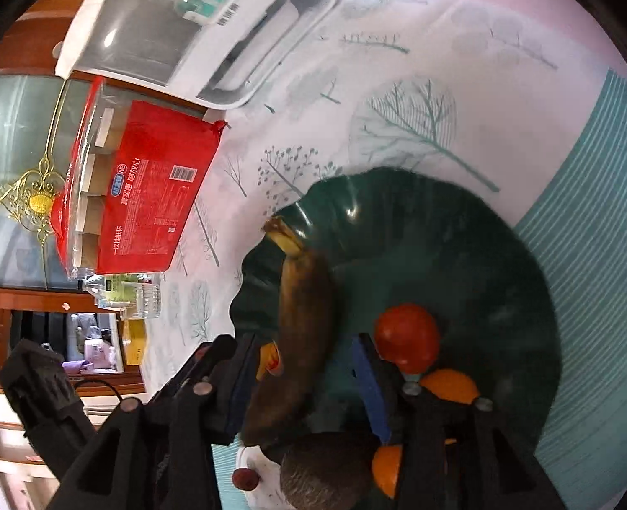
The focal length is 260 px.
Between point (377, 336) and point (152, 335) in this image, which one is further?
point (152, 335)

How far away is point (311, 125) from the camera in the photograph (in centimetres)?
21.3

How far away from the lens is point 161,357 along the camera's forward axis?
1.467ft

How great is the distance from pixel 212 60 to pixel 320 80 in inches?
5.13

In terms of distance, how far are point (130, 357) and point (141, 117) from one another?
661 mm

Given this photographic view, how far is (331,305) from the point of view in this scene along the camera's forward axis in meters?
0.160

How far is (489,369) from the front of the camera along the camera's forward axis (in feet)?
0.311

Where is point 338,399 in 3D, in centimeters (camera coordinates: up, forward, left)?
(-9.9, 15.7, -1.8)

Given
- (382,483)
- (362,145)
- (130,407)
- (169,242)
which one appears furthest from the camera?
(169,242)

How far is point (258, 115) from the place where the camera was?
0.909 ft

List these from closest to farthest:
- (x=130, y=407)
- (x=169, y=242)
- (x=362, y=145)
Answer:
(x=130, y=407) → (x=362, y=145) → (x=169, y=242)

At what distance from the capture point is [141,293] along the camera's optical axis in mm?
444

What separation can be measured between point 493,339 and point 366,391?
68 mm

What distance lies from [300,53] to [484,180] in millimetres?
263

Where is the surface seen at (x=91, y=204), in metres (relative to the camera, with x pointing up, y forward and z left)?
(0.080, 0.260, 0.316)

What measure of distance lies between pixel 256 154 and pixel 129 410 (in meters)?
0.266

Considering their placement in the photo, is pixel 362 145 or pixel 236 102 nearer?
pixel 362 145

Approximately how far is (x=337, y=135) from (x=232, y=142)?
184 millimetres

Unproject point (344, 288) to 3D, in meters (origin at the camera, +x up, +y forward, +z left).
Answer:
(-0.021, 0.164, -0.020)

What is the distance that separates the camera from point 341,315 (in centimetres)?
16.3

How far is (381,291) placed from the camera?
146 mm

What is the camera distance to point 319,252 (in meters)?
0.175

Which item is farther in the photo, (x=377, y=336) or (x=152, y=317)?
(x=152, y=317)
